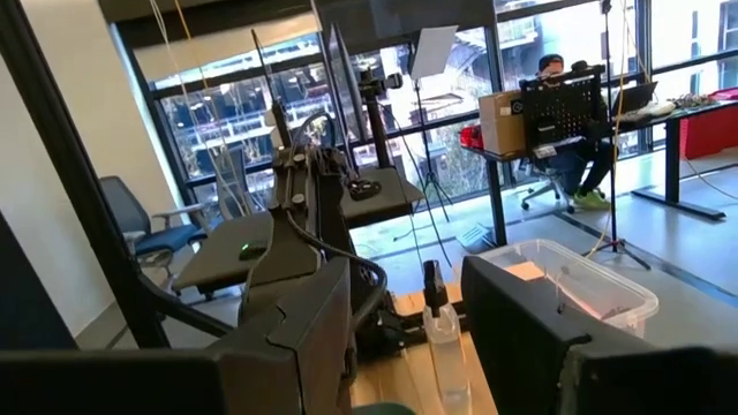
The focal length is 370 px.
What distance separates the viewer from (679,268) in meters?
2.131

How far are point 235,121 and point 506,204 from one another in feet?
8.639

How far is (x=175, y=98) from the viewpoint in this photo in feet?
10.775

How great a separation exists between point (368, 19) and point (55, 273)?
3.171 meters

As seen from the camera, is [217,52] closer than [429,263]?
No

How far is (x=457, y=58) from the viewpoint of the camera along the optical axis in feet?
11.313

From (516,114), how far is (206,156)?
8.887 feet

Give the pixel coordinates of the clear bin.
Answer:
(577, 283)

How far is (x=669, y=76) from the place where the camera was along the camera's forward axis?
3591 mm

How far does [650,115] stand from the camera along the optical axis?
7.708ft

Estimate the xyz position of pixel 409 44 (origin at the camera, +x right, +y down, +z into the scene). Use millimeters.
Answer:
(304, -1466, 3358)

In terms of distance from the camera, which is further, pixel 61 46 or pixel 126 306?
pixel 61 46

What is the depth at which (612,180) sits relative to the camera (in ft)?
8.270

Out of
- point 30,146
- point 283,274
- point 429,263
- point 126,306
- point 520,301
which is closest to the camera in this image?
point 520,301

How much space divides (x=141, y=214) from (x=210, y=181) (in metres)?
0.684

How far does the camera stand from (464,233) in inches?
123.68

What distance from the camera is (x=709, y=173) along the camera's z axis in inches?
123.54

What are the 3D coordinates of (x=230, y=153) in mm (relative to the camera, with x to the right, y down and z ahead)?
(-1244, -452, 3171)

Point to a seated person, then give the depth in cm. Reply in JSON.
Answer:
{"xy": [594, 175], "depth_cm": 289.5}
